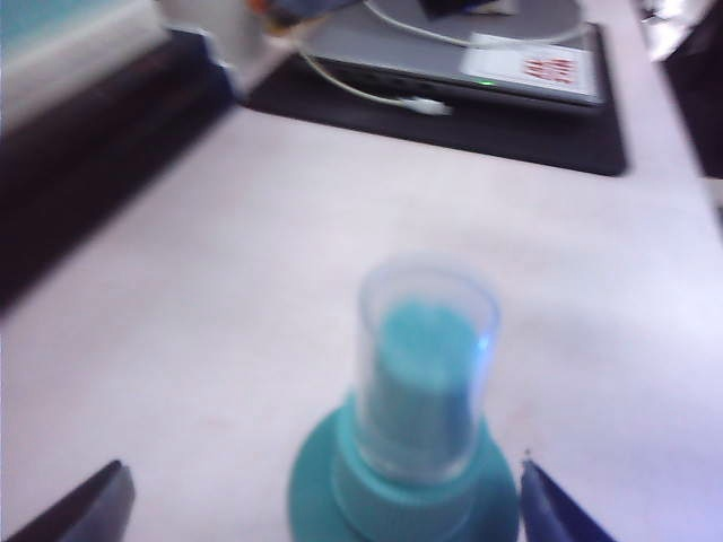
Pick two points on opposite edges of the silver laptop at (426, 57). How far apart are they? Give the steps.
True span: about 22.1 cm
Edges: (316, 57), (597, 57)
Apparent span = 597 - 316 = 281 px
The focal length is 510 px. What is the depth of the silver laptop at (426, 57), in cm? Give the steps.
Distance from the camera = focal length * true span / apparent span = 510 * 22.1 / 281 = 40.1 cm
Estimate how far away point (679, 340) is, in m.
0.231
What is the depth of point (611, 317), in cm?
23.8
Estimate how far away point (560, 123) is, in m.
0.367
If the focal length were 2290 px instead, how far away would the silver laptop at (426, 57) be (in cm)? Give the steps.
Distance from the camera = focal length * true span / apparent span = 2290 * 22.1 / 281 = 180.1 cm
